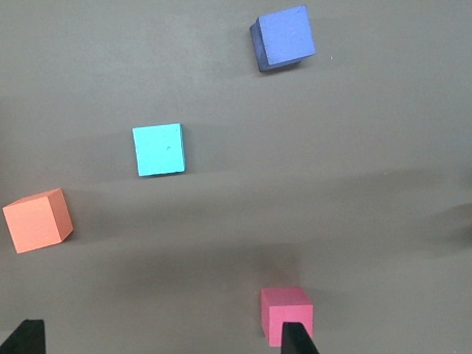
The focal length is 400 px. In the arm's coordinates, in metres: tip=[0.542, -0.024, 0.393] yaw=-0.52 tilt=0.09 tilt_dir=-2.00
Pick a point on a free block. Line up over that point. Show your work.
Free block: at (283, 303)
Going straight down, the gripper lands at: (180, 174)
Gap right in the image ≈ 0.135 m
Gap up in the image ≈ -0.171 m
Image right, in the arm's axes = (cos(yaw), sin(yaw)) = (cos(-0.52), sin(-0.52)) = (0.868, -0.497)
Image up, in the arm's axes = (-sin(yaw), cos(yaw)) = (0.497, 0.868)
Move = gap right · image right + gap up · image up = 0.135 · (0.868, -0.497) + (-0.171) · (0.497, 0.868) = (0.032, -0.216) m
New position = tip + move = (0.542, -0.024) + (0.032, -0.216) = (0.574, -0.240) m
Length of the move = √(0.032² + (-0.216)²) = 0.218 m
Lined up to begin with (within 0.02 m)? 0.218 ≥ 0.02, so no
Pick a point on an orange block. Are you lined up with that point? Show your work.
Orange block: at (38, 220)
Going straight down, the gripper lands at: (180, 174)
Gap right in the image ≈ -0.178 m
Gap up in the image ≈ -0.045 m
Image right, in the arm's axes = (cos(yaw), sin(yaw)) = (cos(-0.52), sin(-0.52)) = (0.868, -0.497)
Image up, in the arm's axes = (-sin(yaw), cos(yaw)) = (0.497, 0.868)
Move = gap right · image right + gap up · image up = -0.178 · (0.868, -0.497) + (-0.045) · (0.497, 0.868) = (-0.177, 0.049) m
New position = tip + move = (0.542, -0.024) + (-0.177, 0.049) = (0.365, 0.025) m
Length of the move = √((-0.177)² + 0.049²) = 0.184 m
Lined up (within 0.02 m)? 0.184 ≥ 0.02, so no
